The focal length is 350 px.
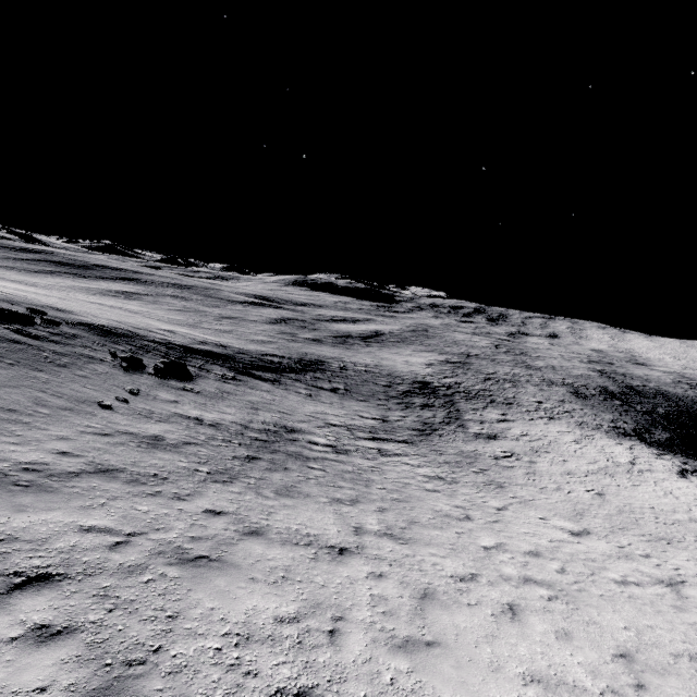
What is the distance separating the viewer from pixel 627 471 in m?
24.2

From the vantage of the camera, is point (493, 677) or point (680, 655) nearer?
point (493, 677)

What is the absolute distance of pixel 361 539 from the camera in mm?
9664

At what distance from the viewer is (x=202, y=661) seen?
4.65 meters

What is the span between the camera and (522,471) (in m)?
22.0

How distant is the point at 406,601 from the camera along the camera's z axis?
7.33m

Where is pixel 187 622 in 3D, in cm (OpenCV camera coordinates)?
(-239, 408, 519)

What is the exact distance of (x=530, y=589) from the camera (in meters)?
9.18

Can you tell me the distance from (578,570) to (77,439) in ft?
51.4

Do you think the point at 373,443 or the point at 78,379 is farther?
the point at 373,443

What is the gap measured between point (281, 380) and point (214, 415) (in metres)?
12.9

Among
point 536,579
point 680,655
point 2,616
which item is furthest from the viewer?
point 536,579

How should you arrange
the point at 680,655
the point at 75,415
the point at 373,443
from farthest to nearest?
1. the point at 373,443
2. the point at 75,415
3. the point at 680,655

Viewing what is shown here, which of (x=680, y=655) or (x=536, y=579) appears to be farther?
(x=536, y=579)

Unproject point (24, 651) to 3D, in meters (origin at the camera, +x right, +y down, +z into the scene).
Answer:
(-3.79, 3.55, 4.07)

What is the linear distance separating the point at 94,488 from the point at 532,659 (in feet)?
31.7

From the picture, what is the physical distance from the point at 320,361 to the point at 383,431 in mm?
18884

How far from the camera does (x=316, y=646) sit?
217 inches

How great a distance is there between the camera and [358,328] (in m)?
79.2

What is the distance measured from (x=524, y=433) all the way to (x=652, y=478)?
8.74 meters

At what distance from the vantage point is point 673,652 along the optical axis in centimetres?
770

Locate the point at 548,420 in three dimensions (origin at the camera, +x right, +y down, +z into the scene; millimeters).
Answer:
(20124, 7293, 35094)

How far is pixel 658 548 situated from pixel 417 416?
1782 cm
